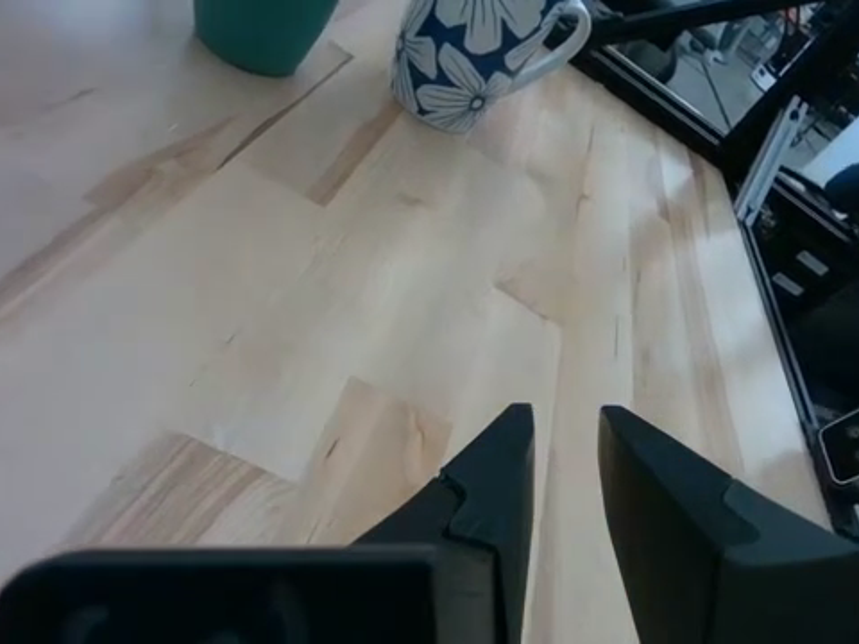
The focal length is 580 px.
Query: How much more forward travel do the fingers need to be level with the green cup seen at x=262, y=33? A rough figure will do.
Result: 0.22 m
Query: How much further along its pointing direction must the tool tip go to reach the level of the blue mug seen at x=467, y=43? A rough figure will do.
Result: 0.26 m
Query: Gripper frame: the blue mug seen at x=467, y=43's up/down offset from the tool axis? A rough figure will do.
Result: up by 0.10 m
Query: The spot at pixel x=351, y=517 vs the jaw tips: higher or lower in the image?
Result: lower
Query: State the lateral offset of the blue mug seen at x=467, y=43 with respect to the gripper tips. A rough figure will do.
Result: left by 0.04 m
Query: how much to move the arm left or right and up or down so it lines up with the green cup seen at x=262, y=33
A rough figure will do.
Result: left by 0.14 m, up by 0.10 m
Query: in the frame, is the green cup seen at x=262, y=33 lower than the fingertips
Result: no
